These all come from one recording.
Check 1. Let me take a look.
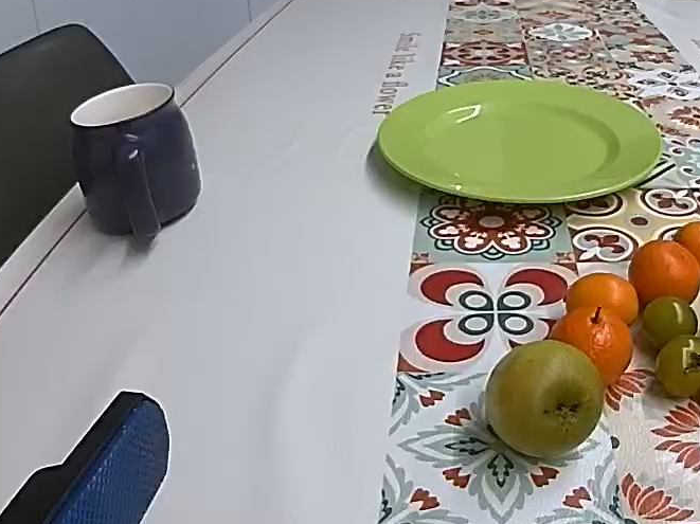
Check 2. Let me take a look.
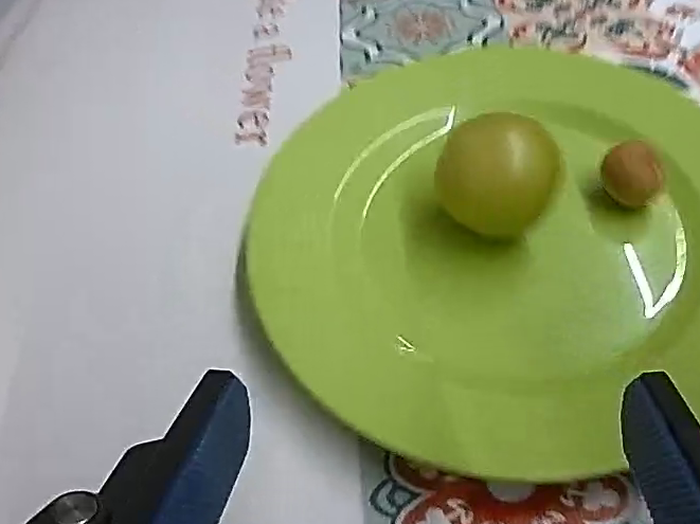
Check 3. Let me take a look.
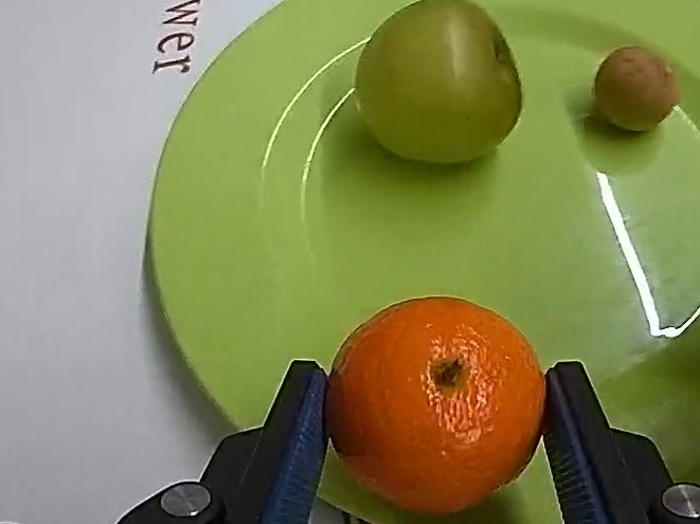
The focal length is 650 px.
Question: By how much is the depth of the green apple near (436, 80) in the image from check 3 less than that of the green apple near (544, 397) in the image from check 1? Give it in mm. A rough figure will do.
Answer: 73 millimeters

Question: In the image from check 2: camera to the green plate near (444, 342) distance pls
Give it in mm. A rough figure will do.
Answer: 230 millimeters

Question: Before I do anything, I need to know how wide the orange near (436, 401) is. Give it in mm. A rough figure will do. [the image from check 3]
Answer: 36 millimeters

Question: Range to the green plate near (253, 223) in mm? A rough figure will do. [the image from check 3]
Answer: 180 millimeters

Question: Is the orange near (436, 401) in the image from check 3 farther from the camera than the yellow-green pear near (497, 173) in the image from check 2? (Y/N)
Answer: N

